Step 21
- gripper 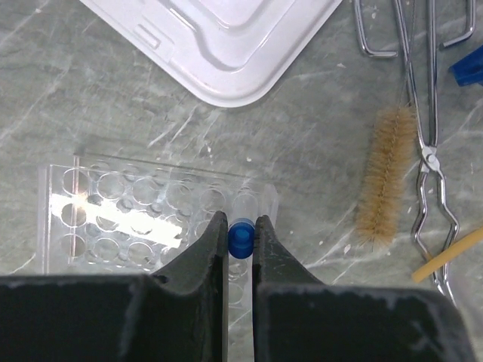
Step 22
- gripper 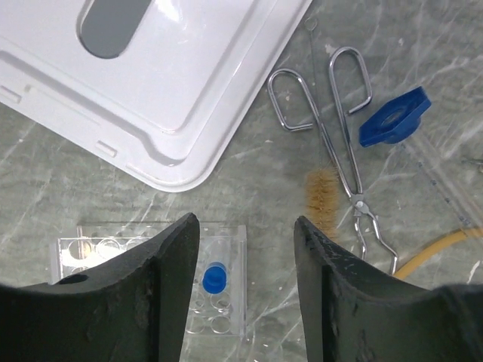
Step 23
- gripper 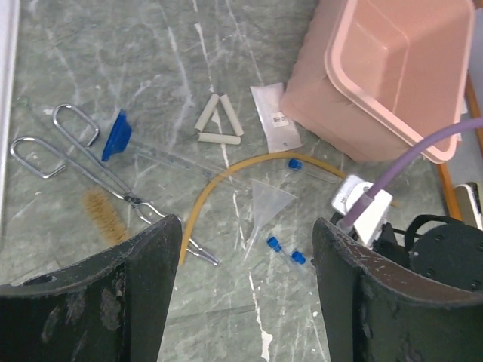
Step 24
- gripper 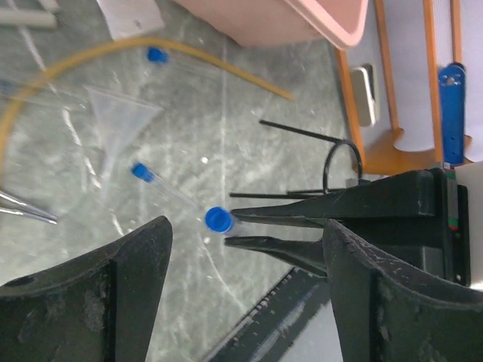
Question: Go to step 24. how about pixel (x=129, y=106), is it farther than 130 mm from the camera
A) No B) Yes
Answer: B) Yes

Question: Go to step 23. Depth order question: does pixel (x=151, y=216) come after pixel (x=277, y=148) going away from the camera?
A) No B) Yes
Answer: A) No

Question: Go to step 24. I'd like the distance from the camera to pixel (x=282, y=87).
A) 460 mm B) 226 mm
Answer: A) 460 mm

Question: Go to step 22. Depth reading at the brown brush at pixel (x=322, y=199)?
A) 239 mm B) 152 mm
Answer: A) 239 mm

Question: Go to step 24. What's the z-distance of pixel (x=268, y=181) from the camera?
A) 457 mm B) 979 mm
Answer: A) 457 mm

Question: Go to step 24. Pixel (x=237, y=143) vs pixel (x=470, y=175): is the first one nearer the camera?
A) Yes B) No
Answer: B) No

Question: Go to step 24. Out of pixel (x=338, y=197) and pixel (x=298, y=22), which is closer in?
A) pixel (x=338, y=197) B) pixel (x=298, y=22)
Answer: A) pixel (x=338, y=197)

